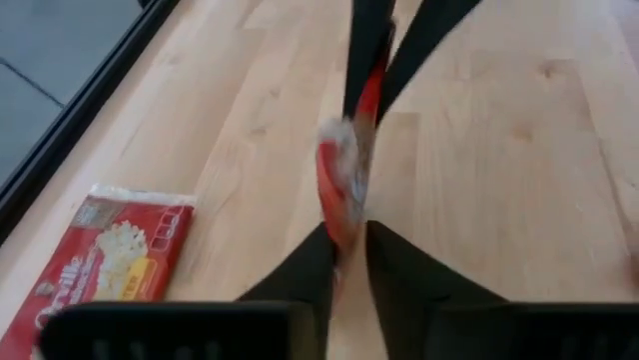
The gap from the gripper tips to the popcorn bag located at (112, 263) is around 8.5 in.
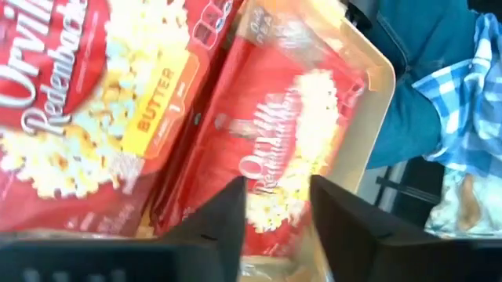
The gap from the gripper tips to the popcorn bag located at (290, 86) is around 3.0 in.
